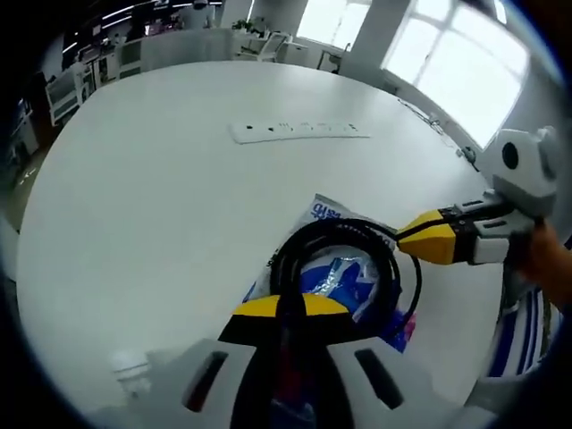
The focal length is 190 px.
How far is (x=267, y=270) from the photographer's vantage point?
14.0 centimetres

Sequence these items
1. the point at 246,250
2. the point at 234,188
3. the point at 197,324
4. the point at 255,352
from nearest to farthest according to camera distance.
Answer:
the point at 255,352
the point at 197,324
the point at 246,250
the point at 234,188

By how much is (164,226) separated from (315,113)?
0.353m

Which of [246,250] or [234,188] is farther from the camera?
[234,188]

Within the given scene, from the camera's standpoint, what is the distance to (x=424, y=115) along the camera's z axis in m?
1.139

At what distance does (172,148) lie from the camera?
200 mm

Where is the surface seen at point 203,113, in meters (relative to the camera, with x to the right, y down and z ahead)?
(-0.148, -0.166, 0.261)

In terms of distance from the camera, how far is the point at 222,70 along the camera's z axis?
44.2 cm

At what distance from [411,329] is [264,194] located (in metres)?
0.201

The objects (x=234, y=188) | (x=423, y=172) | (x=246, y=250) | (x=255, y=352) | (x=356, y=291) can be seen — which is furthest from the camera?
(x=423, y=172)

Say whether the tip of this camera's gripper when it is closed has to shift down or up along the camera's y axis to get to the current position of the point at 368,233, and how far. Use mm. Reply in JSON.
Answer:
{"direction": "up", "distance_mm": 32}

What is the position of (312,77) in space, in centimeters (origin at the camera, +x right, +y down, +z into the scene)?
(8.2, -52.5, 59.2)

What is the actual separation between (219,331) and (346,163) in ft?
0.880

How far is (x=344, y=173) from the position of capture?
0.256 m

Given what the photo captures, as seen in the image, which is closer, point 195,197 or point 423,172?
point 195,197

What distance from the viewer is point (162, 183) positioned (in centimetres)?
16.8

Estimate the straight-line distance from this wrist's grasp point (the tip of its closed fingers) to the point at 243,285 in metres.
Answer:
0.039

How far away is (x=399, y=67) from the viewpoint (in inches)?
64.37

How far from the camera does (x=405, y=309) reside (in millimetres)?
157

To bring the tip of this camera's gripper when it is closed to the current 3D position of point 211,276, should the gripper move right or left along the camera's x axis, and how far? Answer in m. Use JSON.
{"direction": "left", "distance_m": 0.061}

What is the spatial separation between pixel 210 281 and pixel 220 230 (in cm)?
4.7

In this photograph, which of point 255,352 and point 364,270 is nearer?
point 255,352

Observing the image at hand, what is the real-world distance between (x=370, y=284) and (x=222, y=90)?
44.2 centimetres

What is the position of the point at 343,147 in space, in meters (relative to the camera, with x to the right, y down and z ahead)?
(0.090, -0.112, 0.301)

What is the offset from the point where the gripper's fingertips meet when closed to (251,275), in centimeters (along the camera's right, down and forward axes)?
(-3.0, 0.1, 2.1)

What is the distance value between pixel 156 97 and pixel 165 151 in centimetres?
23.0

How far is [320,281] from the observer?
0.138m
